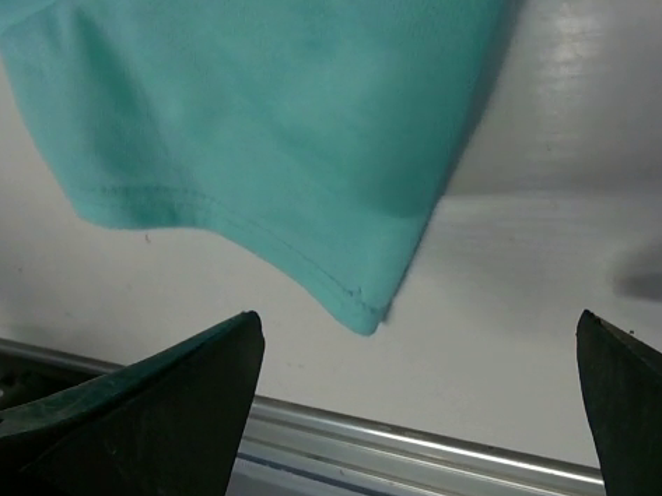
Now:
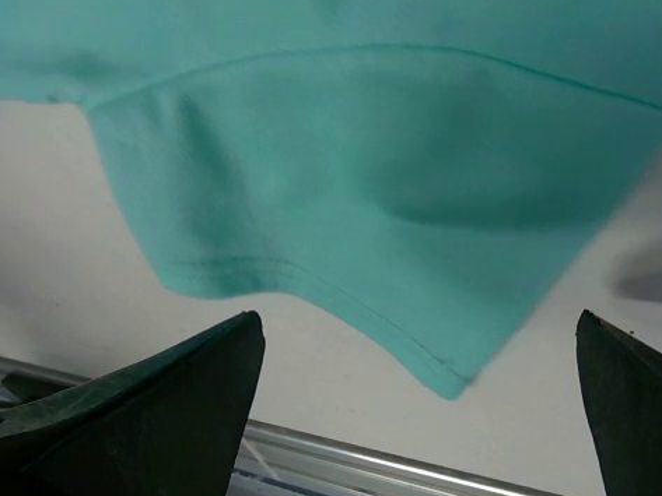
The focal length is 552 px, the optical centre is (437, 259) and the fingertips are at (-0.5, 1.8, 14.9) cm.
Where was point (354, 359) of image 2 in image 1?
[280, 303]
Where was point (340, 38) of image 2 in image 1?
out of view
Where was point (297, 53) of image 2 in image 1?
out of view
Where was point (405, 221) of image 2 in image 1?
[298, 140]
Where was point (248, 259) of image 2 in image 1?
[163, 189]
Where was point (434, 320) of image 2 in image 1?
[340, 248]
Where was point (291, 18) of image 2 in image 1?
out of view
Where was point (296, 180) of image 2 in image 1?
[193, 101]
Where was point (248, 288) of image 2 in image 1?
[164, 221]
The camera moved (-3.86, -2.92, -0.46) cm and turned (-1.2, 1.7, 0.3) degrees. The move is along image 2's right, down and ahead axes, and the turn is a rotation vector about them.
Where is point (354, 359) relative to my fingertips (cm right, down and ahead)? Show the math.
Same point in image 1: (280, 303)
Lens distortion: small
Without the rotation = (280, 303) rotated by (1.2, -1.7, -0.3) degrees = (263, 293)
Disparity in x = 263 − 354 = -91 px
Pixels from centre = 263 − 437 = -174 px
Depth = (focal length × move right − pixels from centre × move ahead) ÷ disparity = (552 × (-3.86) − (-174) × (-0.46)) ÷ (-91) = (-2130.72 − 80.04) ÷ (-91) = -2210.76 ÷ (-91) = 24.3 cm
Right of the camera = (x − centre x) × depth ÷ focal length = (354 − 437) × 24.3 ÷ 552 = -3.7 cm
Down from the camera = (y − centre y) × depth ÷ focal length = (359 − 259) × 24.3 ÷ 552 = 4.4 cm
From the fingertips = (right, down, depth) − fingertips = (-3.7, 4.4, 24.3) − (-0.5, 1.8, 14.9) = (-3.2, 2.6, 9.4) cm
Between the fingers? no
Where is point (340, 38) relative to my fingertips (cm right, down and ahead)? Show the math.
Same point in image 1: out of view, so can't triangulate
Depth by eye ≈ 13.8 cm
Right of the camera = (x − centre x) × depth ÷ focal length = (340 − 437) × 13.8 ÷ 552 = -2.4 cm
Down from the camera = (y − centre y) × depth ÷ focal length = (38 − 259) × 13.8 ÷ 552 = -5.5 cm
From the fingertips = (right, down, depth) − fingertips = (-2.4, -5.5, 13.8) − (-0.5, 1.8, 14.9) = (-1.9, -7.3, -1.1) cm
Between the fingers? no
